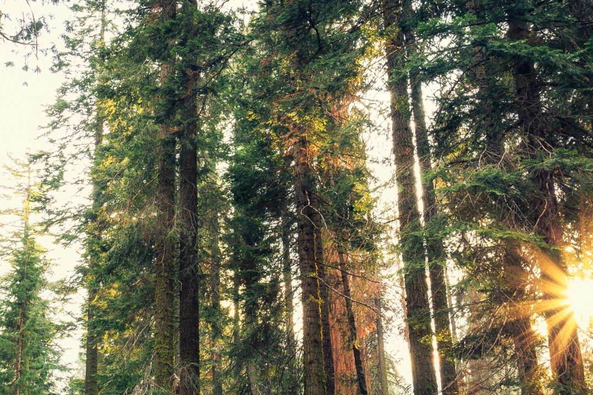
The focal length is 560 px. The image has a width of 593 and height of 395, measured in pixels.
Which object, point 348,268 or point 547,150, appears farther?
point 348,268

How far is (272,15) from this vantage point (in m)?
9.87

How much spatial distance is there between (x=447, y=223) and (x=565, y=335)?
201cm

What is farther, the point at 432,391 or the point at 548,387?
the point at 432,391

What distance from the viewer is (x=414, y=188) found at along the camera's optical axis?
1231 cm

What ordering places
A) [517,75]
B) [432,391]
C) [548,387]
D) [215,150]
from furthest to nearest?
1. [215,150]
2. [432,391]
3. [517,75]
4. [548,387]

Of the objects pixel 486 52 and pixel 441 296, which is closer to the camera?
pixel 486 52

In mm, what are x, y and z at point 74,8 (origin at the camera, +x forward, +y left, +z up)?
(14572, 5820, 4787)

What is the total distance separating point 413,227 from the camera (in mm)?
8993

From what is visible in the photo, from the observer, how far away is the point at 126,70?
1048 cm

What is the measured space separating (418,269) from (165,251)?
4.48 m

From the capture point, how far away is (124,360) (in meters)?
11.3

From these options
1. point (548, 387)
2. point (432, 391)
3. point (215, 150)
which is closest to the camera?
point (548, 387)

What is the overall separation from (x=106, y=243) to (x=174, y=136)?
139 inches

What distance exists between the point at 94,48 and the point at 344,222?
8935mm

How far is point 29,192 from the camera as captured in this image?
990 inches

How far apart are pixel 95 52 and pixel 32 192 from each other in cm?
1221

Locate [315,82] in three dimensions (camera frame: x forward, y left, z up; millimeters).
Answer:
(8827, -171, 1615)

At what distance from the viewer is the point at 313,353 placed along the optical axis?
27.2 feet

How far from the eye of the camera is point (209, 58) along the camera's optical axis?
402 inches

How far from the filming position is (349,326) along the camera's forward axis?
37.5 feet

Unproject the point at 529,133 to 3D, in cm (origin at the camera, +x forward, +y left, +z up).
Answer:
(830, -297, 74)

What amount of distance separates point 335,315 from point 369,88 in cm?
573
